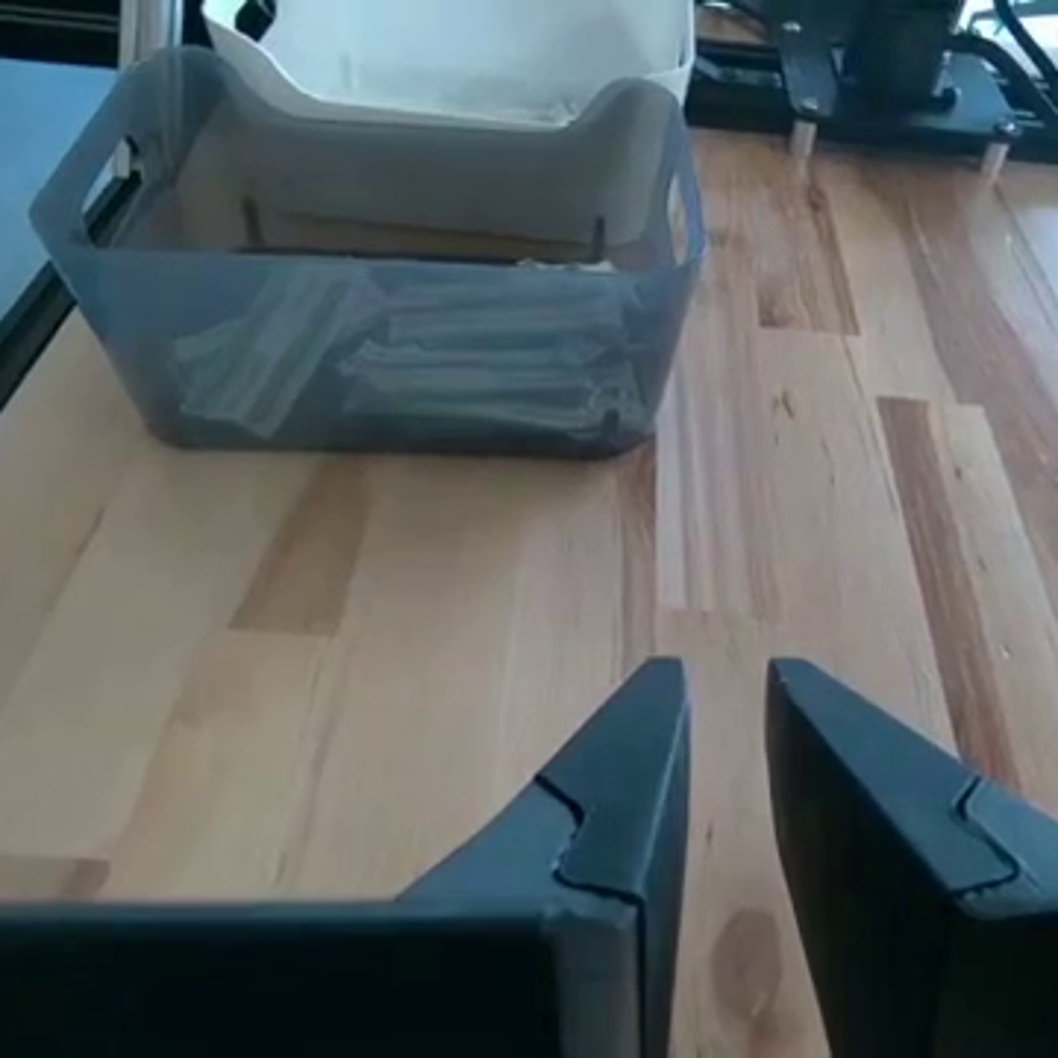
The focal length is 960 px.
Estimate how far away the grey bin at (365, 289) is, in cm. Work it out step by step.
Actual size ≈ 18.6 cm
Edge pixels: (43, 236), (691, 283)
Size in pixels = √((691 − 43)² + (283 − 236)²) = 650 px
Depth = focal length × actual size / size in pixels = 960 × 18.6 / 650 = 27.5 cm
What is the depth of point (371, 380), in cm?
30.6
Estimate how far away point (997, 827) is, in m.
0.07
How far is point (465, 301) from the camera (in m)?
0.29
